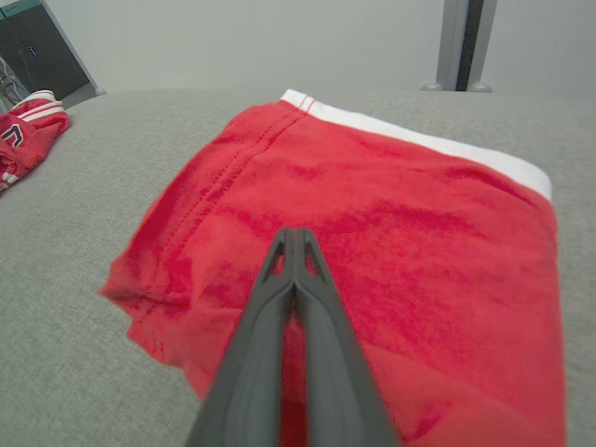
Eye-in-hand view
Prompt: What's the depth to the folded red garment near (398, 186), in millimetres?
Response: 129

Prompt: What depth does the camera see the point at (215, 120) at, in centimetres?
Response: 31.9

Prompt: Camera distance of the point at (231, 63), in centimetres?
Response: 68.1

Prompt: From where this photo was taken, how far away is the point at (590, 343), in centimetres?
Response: 10.8

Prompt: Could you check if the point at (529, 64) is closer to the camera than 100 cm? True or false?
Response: True

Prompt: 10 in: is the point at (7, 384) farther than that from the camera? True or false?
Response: False

